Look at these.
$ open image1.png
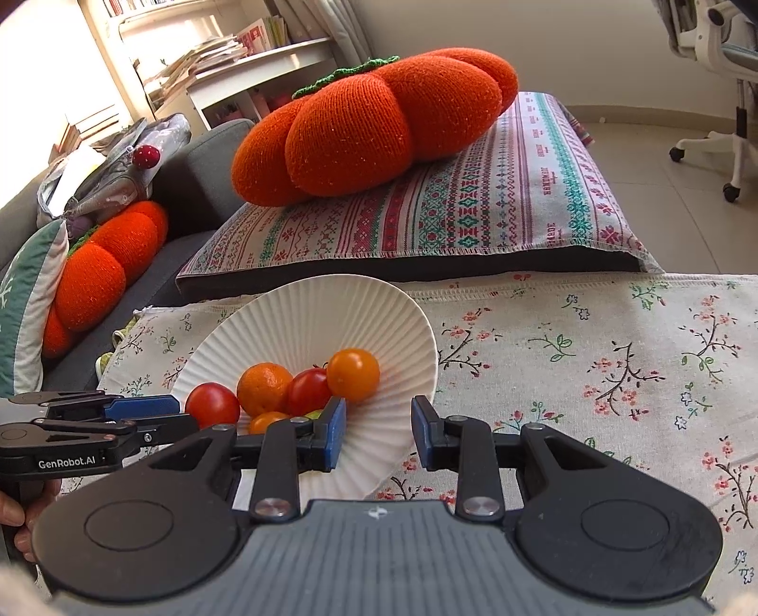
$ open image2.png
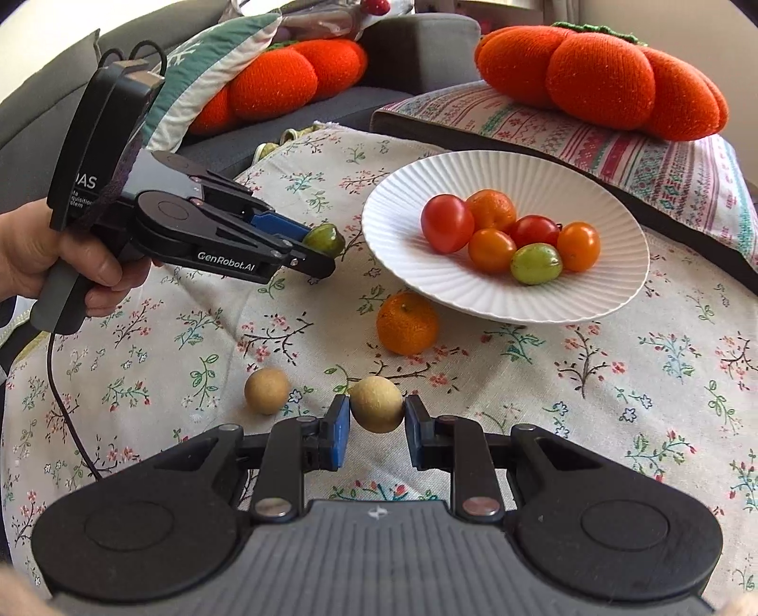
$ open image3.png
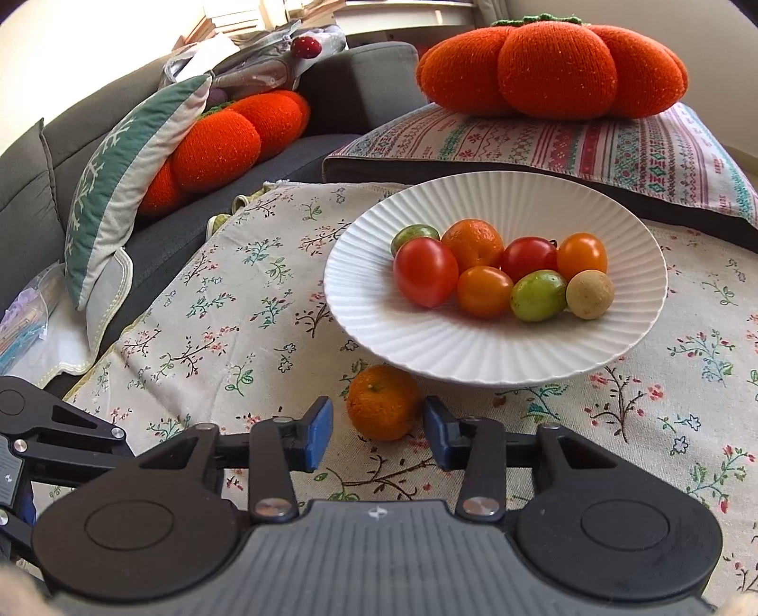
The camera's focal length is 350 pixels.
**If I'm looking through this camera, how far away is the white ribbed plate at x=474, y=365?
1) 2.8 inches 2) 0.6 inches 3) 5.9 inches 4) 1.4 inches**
3

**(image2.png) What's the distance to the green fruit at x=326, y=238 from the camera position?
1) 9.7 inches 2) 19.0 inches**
1

